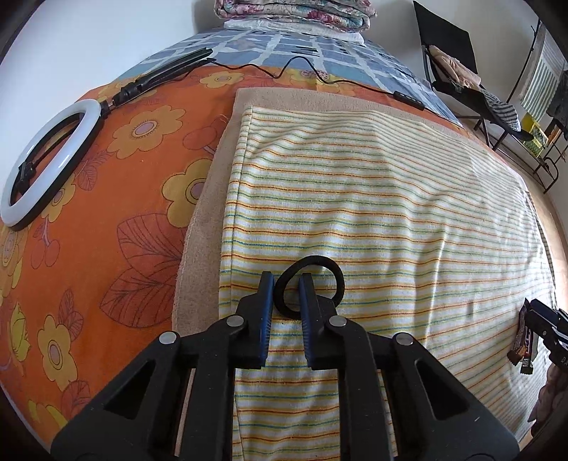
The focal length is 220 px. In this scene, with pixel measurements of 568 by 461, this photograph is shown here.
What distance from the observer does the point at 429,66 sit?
0.787 metres

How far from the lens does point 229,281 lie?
0.377 feet

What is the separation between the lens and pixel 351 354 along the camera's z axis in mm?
58

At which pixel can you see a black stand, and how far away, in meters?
[158, 75], 0.250 meters

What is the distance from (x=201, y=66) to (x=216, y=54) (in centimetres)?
18.2

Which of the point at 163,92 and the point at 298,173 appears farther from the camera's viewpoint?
the point at 163,92

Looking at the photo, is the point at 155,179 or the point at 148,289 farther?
the point at 155,179

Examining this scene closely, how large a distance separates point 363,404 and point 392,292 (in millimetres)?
91

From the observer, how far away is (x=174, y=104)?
23.3 centimetres

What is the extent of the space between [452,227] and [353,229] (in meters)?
0.104

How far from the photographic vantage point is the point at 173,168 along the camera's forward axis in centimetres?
17.3

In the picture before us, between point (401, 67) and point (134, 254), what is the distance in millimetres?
988

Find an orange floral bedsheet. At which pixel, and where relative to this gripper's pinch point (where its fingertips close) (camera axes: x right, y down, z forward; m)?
(106, 220), offset (-0.151, -0.037, 0.009)

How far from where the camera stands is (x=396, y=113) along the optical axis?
9.21 inches

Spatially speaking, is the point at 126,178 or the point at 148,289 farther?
the point at 126,178

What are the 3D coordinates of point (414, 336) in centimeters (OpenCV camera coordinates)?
(7.9, 6.9, 10.4)

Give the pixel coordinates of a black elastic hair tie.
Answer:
[338, 278]

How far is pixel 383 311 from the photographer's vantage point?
0.366ft

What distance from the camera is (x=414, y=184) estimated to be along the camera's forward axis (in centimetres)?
16.7

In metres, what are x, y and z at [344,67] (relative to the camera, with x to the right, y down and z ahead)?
(0.151, -0.397, 0.439)
